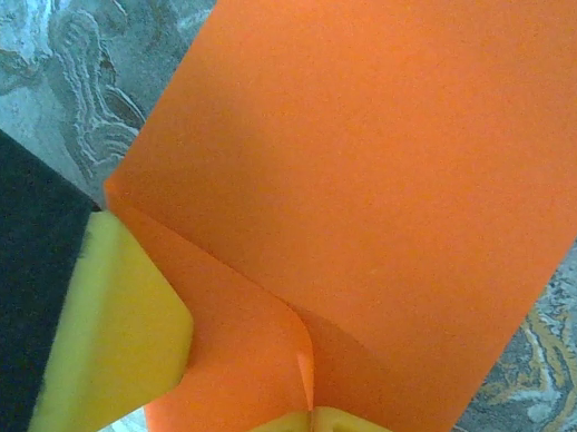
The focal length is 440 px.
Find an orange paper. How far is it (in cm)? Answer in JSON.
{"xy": [399, 162], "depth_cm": 9.5}
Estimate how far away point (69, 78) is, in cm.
11.3
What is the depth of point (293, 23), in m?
0.10
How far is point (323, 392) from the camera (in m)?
0.10
